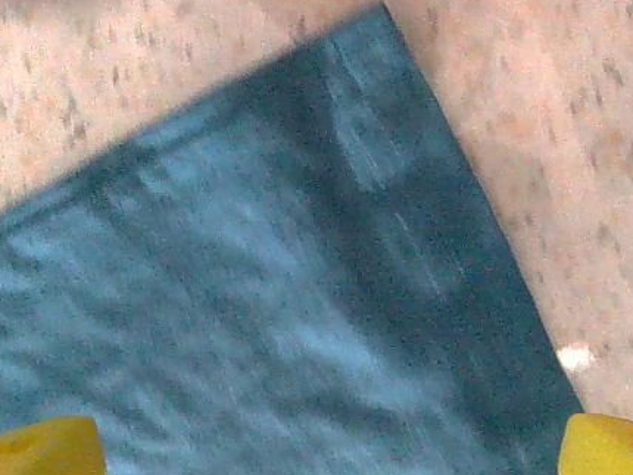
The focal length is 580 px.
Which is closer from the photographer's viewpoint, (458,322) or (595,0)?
(595,0)

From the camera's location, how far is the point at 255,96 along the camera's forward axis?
12.1 centimetres

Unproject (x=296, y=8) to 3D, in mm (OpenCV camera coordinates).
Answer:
(-4, -46, 114)

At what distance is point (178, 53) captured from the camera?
0.392 ft

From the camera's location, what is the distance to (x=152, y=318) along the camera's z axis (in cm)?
14.0

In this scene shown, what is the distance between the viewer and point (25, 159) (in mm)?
130

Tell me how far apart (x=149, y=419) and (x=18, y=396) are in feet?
0.116

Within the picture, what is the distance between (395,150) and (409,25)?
0.083 ft

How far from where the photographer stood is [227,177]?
0.127 m

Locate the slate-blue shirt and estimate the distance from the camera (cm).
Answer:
[246,359], 14.2 cm

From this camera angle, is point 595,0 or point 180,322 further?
point 180,322

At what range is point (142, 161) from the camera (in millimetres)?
127

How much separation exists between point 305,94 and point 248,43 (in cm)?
1.6

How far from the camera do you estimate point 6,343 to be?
146 mm

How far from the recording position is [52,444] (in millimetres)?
80

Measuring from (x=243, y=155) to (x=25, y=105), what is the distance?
0.049 m

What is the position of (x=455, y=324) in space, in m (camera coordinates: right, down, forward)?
(0.032, 0.020, 0.133)
